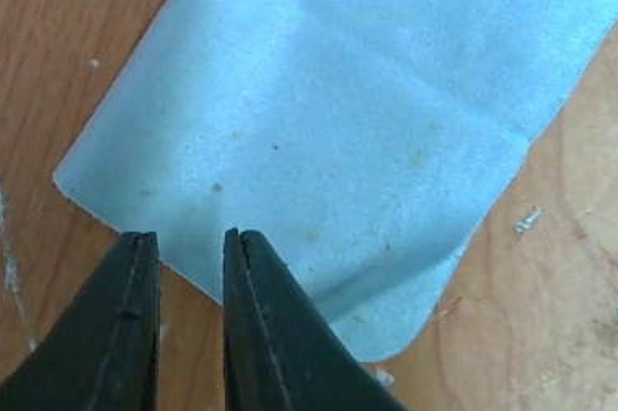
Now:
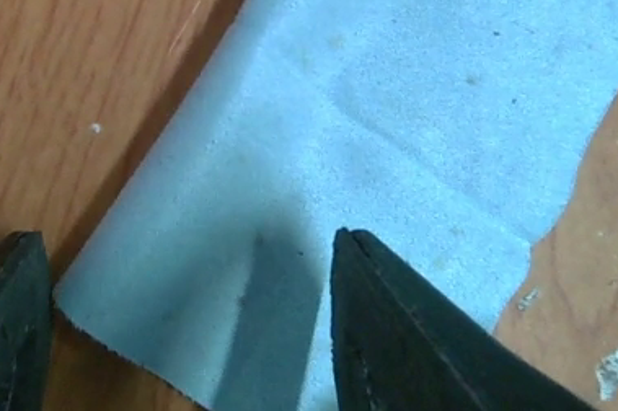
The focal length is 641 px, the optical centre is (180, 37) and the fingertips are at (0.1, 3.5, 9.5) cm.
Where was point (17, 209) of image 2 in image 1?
[34, 131]
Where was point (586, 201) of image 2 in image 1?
[601, 108]
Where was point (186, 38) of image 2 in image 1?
out of view
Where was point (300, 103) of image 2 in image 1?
[269, 10]
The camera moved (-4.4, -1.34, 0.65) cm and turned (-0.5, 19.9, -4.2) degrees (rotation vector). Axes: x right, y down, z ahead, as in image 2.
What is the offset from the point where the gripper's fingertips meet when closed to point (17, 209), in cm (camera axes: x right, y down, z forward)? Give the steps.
In image 1: (34, 131)
Lens distortion: small
Corrected for the turn = (34, 131) rotated by (0.5, -19.9, 4.2) degrees = (-239, 118)
Parallax in x = -239 - 17 = -256 px
Pixels from centre = -239 - 180 = -419 px
Depth = (focal length * move right - pixels from centre * move ahead) / parallax = (641 * (-4.4) - (-419) * 0.65) / (-256) = (-2820.4 - (-272.35)) / (-256) = -2548.05 / (-256) = 10.0 cm
Right of the camera = (x - centre x) * depth / focal length = (17 - 180) * 10.0 / 641 = -2.5 cm
Down from the camera = (y - centre y) * depth / focal length = (209 - 37) * 10.0 / 641 = 2.7 cm
Offset = (right, down, depth) - fingertips = (-2.5, 2.7, 10.0) - (0.1, 3.5, 9.5) = (-2.6, -0.8, 0.5) cm
Would closing now pinch that exact spot? maybe
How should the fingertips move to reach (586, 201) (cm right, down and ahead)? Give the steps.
In image 1: (601, 108)
Lens distortion: small
Corrected for the turn = (601, 108) rotated by (0.5, -19.9, 4.2) degrees = (328, 112)
Parallax in x = 328 - 586 = -258 px
Pixels from centre = 328 - 180 = 148 px
Depth = (focal length * move right - pixels from centre * move ahead) / parallax = (641 * (-4.4) - 148 * 0.65) / (-258) = (-2820.4 - 96.2) / (-258) = -2916.6 / (-258) = 11.3 cm
Right of the camera = (x - centre x) * depth / focal length = (586 - 180) * 11.3 / 641 = 7.2 cm
Down from the camera = (y - centre y) * depth / focal length = (201 - 37) * 11.3 / 641 = 2.9 cm
Offset = (right, down, depth) - fingertips = (7.2, 2.9, 11.3) - (0.1, 3.5, 9.5) = (7.1, -0.6, 1.8) cm
Would closing now pinch that exact spot? no
